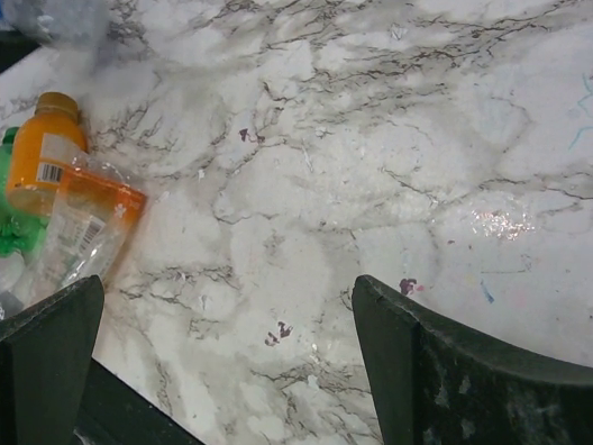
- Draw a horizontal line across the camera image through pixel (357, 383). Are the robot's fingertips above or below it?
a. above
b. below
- a
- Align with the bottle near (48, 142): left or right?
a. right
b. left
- b
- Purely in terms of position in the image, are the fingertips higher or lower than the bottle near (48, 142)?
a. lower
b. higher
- a
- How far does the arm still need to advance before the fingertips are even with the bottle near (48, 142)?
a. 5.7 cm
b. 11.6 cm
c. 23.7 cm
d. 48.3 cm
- c
